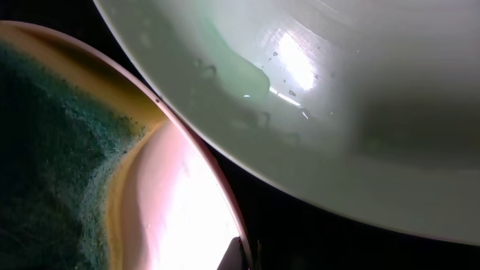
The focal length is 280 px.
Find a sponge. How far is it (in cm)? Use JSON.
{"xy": [63, 120], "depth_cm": 7.8}
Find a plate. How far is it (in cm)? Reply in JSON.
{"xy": [353, 95], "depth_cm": 7.8}
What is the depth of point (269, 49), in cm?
8.0
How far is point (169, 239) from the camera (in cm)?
11.0
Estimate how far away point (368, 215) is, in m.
0.07
